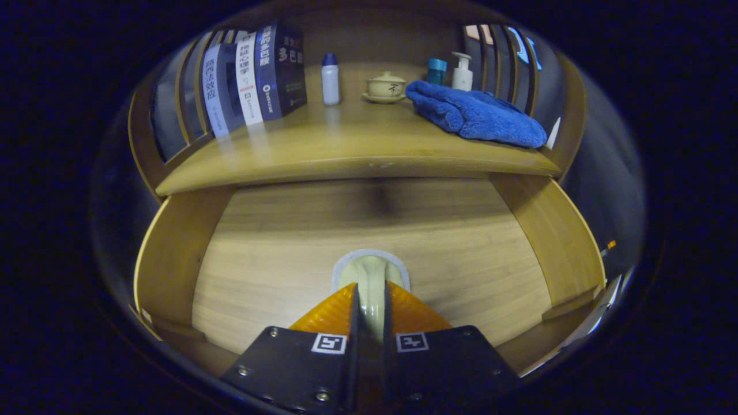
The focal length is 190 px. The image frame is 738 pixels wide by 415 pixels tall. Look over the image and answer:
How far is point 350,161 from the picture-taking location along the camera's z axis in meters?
0.141

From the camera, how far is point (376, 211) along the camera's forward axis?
0.273 m

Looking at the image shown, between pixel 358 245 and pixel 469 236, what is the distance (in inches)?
6.05

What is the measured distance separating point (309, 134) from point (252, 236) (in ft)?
0.592

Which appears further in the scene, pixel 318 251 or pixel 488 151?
pixel 318 251

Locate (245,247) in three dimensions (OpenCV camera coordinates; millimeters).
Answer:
(-180, 52, 218)

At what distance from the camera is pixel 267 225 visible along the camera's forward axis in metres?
0.248

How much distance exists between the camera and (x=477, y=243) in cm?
23.1

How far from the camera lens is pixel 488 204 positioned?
11.35 inches

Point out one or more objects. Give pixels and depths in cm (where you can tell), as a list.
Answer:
- blue towel [478, 116]: 14.6 cm
- countertop [345, 153]: 14.6 cm
- saucer [383, 99]: 28.5 cm
- pump bottle [462, 72]
- blue cup [436, 70]
- wooden drawer [271, 241]: 22.9 cm

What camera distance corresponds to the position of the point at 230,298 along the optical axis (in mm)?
159

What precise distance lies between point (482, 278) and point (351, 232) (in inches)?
7.18

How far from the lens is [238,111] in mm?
215

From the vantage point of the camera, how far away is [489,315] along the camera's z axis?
0.510 feet

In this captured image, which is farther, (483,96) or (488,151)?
(483,96)

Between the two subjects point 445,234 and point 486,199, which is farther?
point 486,199

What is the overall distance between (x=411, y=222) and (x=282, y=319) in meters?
0.217

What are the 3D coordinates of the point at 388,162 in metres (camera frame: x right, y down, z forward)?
(0.012, -0.048, 0.144)
